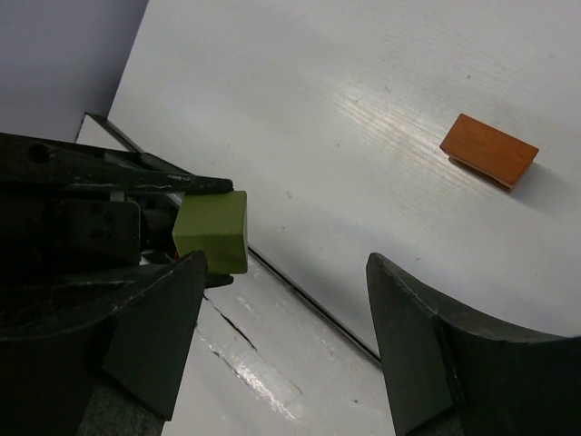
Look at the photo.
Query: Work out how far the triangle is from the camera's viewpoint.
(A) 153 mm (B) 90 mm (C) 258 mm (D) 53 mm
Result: A
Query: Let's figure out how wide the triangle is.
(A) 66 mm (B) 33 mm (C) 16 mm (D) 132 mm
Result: B
